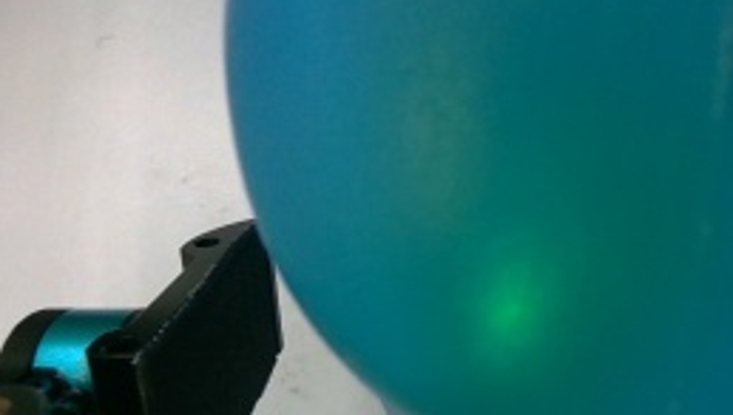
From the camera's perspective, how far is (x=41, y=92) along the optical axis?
26.0 cm

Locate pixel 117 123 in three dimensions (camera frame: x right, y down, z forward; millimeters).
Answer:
(-92, -32, 247)

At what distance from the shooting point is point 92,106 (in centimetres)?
25.3

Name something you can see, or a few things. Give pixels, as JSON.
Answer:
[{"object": "bottle", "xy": [646, 157]}]

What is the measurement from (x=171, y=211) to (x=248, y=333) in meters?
0.142

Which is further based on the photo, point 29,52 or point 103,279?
point 29,52

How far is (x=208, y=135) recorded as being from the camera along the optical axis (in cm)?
23.8

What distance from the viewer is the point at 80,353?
0.250 feet

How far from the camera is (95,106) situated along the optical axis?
25.3 centimetres

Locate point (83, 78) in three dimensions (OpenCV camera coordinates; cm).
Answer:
(-11.0, -5.1, 26.0)

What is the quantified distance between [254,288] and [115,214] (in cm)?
15.0

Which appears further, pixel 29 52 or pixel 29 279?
pixel 29 52

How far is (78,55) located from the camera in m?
0.267

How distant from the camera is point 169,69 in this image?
0.257 metres

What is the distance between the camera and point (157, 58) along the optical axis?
0.853ft

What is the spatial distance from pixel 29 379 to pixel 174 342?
16 mm

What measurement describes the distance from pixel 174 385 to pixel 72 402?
11 millimetres
